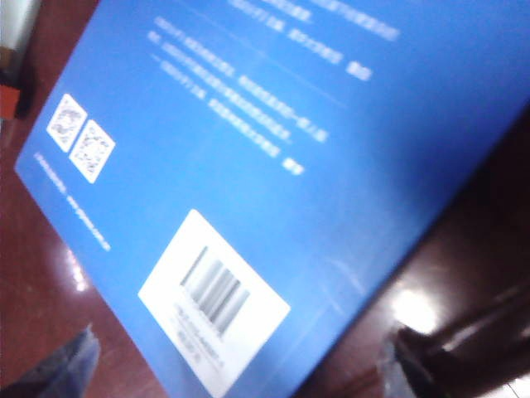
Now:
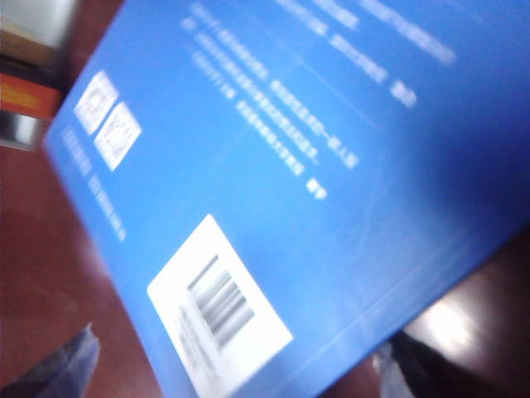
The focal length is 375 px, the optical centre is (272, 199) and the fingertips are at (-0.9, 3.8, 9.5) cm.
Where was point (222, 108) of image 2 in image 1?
[193, 108]
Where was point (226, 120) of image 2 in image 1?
[199, 119]
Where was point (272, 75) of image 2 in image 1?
[238, 72]
